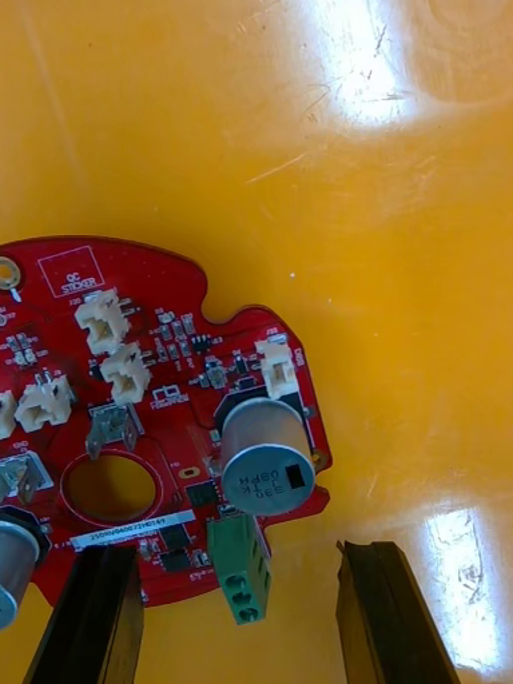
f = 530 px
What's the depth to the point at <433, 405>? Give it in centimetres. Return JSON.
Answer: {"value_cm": 11.3}
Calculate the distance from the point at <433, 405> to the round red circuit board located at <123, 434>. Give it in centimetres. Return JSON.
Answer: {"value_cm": 6.4}
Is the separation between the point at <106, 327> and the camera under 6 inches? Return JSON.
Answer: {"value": true}
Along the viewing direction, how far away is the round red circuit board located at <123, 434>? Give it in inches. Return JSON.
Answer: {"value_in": 3.9}
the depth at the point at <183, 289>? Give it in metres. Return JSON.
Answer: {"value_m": 0.091}
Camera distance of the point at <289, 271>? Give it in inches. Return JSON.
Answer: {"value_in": 4.1}
